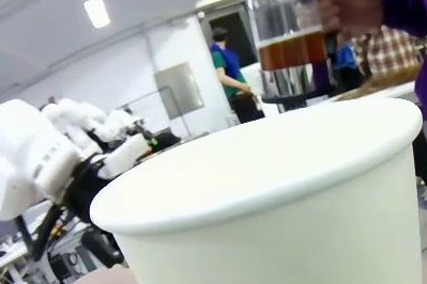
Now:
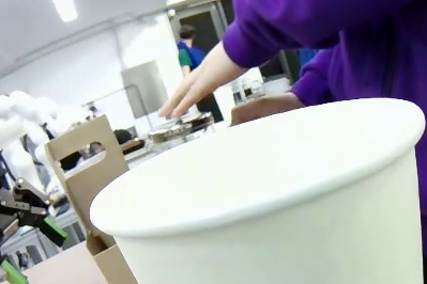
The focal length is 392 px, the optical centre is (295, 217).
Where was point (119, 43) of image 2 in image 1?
[150, 46]
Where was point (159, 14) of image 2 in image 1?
[189, 16]
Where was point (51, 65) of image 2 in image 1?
[84, 70]
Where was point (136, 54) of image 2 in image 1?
[168, 57]
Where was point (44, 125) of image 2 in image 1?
[92, 130]
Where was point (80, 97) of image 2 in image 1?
[114, 100]
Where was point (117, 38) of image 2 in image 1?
[148, 42]
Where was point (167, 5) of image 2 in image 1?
[196, 8]
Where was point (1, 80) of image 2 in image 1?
[34, 86]
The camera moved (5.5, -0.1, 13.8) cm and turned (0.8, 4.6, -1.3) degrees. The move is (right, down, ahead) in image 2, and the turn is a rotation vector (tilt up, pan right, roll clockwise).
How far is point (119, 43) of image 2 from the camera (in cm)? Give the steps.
Match in image 1: (150, 46)
Lens distortion: too large to triangulate
Depth by eye ≈ 530.6 cm
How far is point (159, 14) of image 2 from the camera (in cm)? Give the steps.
Match in image 1: (189, 16)
Lens distortion: too large to triangulate
Depth by eye ≈ 547.2 cm
